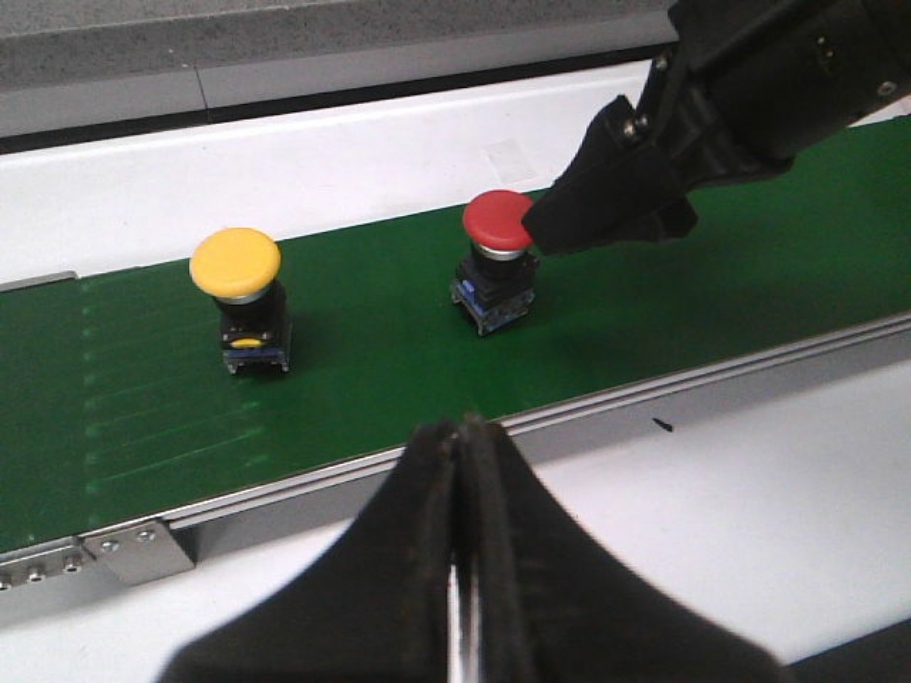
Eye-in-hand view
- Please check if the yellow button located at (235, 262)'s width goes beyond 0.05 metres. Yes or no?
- no
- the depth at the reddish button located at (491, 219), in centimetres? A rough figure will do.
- 32 centimetres
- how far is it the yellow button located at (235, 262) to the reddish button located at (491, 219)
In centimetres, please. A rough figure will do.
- 11 centimetres
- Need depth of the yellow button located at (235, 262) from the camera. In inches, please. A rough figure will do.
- 12 inches
